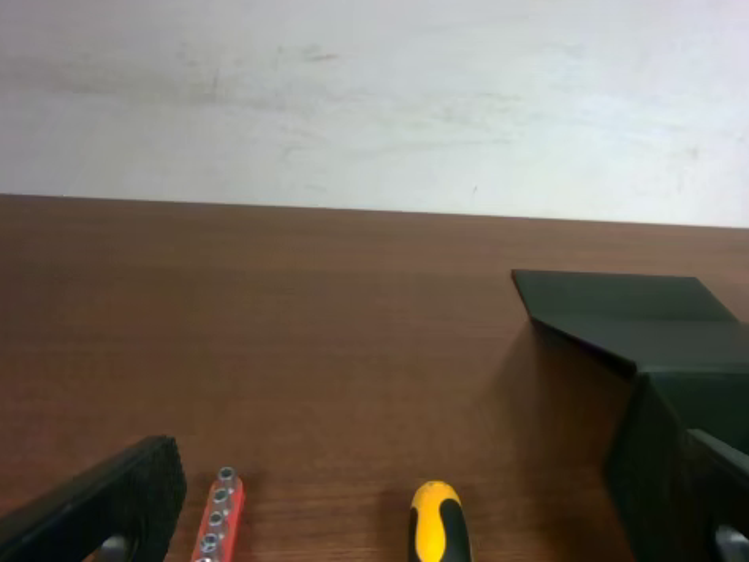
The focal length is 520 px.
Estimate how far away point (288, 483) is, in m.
0.286
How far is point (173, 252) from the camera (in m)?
0.496
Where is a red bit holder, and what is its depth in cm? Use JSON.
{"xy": [225, 501], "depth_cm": 25.4}
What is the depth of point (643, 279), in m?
0.540
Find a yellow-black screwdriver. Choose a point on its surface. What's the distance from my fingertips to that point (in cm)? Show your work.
Where the fingertips would meet: pixel (424, 460), depth ≈ 9.5 cm
Yellow-black screwdriver: pixel (439, 535), depth ≈ 23.4 cm
Ahead = object depth − fingertip depth = 23.4 − 9.5 = 13.9 cm
Right of the fingertips ≈ 0.5 cm
Down from the fingertips ≈ 8.4 cm
Total distance = √(ahead² + right² + down²) = √(13.9² + 0.5² + 8.4²) = 16.2 cm
